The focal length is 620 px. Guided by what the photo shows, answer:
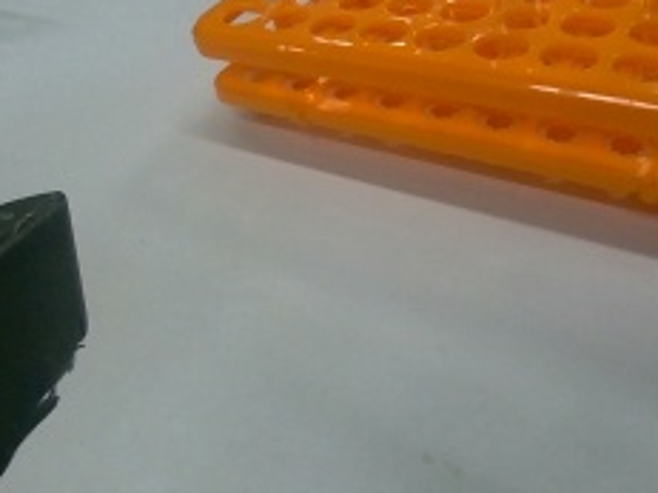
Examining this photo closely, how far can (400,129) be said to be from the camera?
231 mm

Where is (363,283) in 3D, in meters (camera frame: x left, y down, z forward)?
(-0.011, 0.012, 0.204)

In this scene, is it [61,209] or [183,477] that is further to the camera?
[183,477]

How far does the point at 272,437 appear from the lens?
6.71 inches

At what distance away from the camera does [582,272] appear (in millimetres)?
192

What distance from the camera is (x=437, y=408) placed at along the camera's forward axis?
16.8 centimetres

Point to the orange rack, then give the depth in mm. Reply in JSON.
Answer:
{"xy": [576, 61], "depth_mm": 198}

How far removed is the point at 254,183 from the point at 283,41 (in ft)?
0.187

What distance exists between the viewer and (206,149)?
274 mm

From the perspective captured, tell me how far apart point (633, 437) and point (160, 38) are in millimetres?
325

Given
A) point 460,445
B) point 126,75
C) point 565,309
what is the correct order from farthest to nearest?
point 126,75, point 565,309, point 460,445

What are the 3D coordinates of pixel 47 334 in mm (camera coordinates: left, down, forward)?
(35, 11, 77)

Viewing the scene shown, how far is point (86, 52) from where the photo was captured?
367mm

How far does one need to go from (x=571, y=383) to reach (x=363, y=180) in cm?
11.0

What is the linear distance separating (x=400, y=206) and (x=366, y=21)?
7.2 cm

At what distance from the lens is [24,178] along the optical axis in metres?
0.282

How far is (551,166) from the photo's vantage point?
0.676 ft

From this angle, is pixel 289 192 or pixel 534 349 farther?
pixel 289 192
